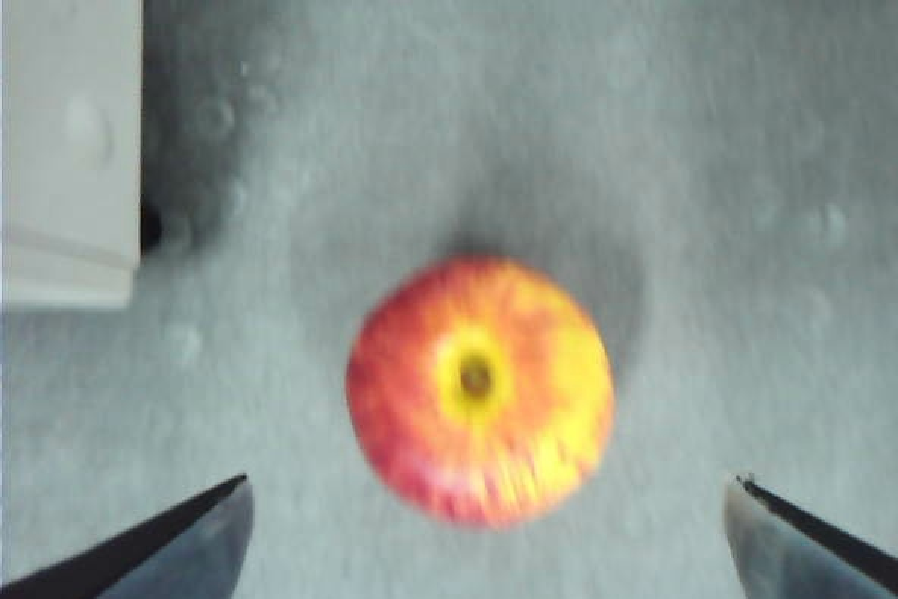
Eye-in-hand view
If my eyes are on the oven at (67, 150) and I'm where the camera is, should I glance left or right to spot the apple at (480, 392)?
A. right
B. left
A.
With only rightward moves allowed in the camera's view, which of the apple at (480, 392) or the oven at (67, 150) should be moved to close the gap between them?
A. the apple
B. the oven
B.
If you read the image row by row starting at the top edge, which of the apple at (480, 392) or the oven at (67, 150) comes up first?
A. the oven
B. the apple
A.
